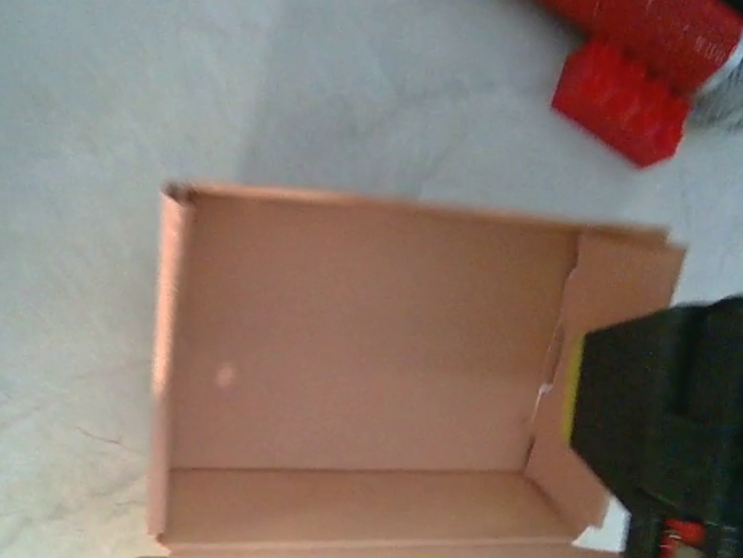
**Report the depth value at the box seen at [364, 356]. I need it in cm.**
Somewhere near 22.7 centimeters.

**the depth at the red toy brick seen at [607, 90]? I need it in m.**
I'd estimate 0.295 meters.

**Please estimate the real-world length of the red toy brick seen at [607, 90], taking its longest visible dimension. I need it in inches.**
Maybe 2.6 inches.

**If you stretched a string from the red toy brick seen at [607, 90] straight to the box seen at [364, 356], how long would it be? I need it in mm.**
It's about 188 millimeters.

